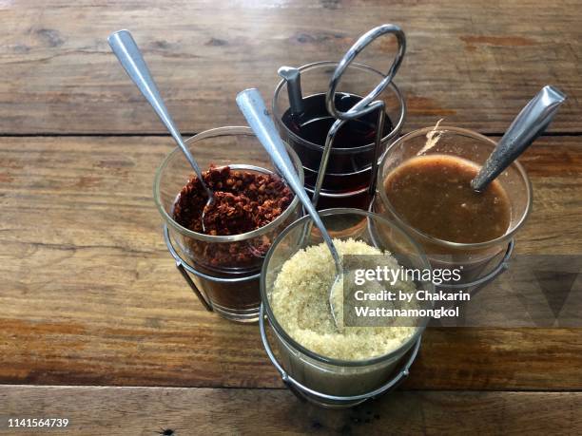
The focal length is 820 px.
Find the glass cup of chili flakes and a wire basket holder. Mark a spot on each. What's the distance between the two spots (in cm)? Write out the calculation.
Glass cup of chili flakes: at (224, 233), depth ≈ 37.3 cm
Wire basket holder: at (363, 104), depth ≈ 35.2 cm
Gap in the image plane ≈ 8.2 cm
Depth gap = 37.3 − 35.2 = 2.1 cm
Distance = √(gap in the image plane² + depth gap²) = √(8.2² + 2.1²) = 8.5 cm
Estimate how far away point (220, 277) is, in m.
0.382
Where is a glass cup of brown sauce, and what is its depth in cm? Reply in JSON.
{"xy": [452, 199], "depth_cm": 38.5}
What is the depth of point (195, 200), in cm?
38.9
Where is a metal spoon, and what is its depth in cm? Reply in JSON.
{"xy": [284, 166], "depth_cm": 36.4}
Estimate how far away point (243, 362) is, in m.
0.386
